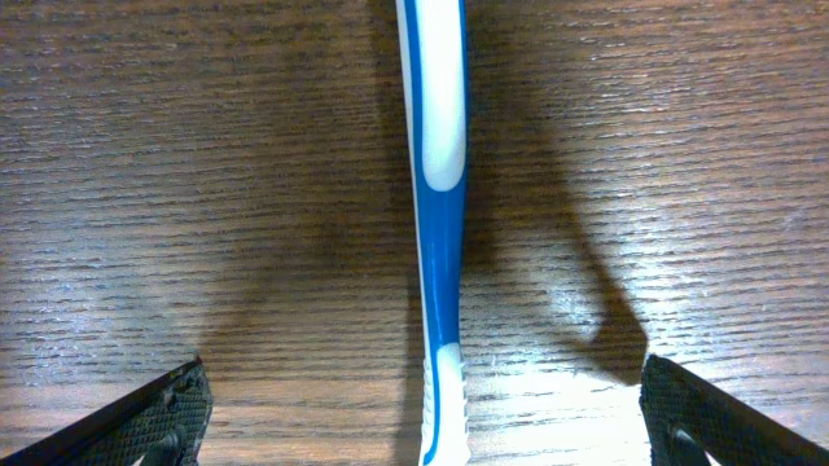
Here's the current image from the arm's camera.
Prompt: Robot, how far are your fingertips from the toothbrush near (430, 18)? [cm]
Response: 7.4 cm

